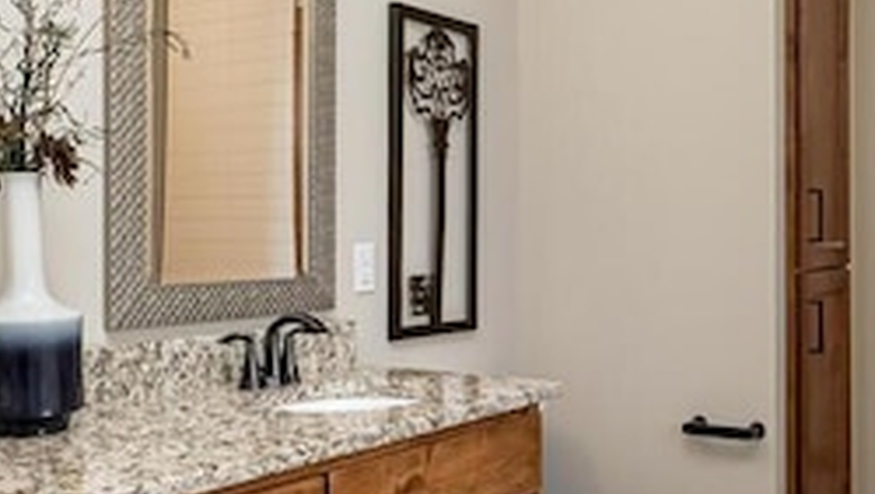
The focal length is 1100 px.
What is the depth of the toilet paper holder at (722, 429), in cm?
284.8
